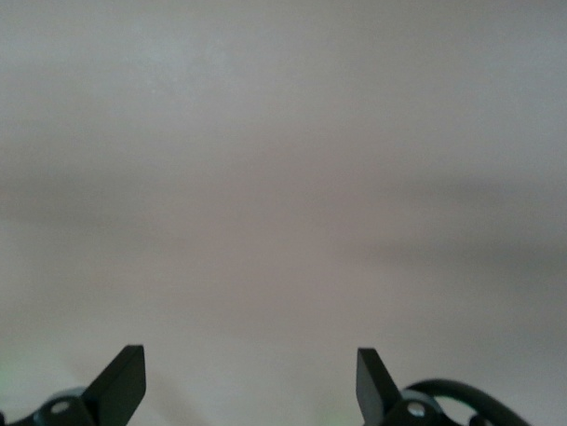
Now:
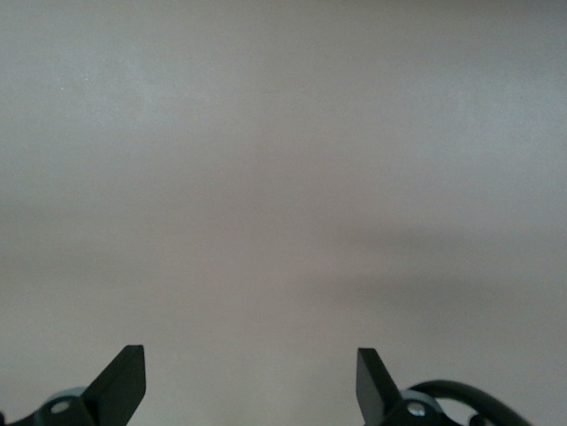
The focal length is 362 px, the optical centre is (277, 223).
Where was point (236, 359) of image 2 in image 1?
[334, 350]
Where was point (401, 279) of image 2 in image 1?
[517, 270]
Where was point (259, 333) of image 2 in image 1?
[357, 325]
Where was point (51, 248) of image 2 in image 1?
[153, 246]
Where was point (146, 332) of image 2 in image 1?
[244, 323]
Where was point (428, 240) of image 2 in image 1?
[553, 227]
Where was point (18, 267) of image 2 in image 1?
[125, 263]
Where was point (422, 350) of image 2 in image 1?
[539, 346]
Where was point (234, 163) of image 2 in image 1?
[329, 154]
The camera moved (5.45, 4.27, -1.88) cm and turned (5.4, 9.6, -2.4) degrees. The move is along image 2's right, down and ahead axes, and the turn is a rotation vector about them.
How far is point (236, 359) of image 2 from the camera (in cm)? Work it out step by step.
In image 1: (334, 350)
Lens distortion: small
Without the rotation = (334, 350) rotated by (-5.4, -9.6, 2.4) degrees = (268, 389)
Disparity in x = 268 - 236 = 32 px
Pixels from centre = 268 - 277 = -9 px
Depth = (focal length × move right - pixels from centre × move ahead) / disparity = (362 × 5.45 - (-9) × (-1.88)) / 32 = (1972.9 - 16.92) / 32 = 1955.98 / 32 = 61.1 cm
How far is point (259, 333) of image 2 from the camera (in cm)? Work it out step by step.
In image 1: (357, 325)
Lens distortion: small
Without the rotation = (357, 325) rotated by (-5.4, -9.6, 2.4) degrees = (292, 362)
Disparity in x = 292 - 259 = 33 px
Pixels from centre = 292 - 277 = 15 px
Depth = (focal length × move right - pixels from centre × move ahead) / disparity = (362 × 5.45 - 15 × (-1.88)) / 33 = (1972.9 - (-28.2)) / 33 = 2001.1 / 33 = 60.6 cm
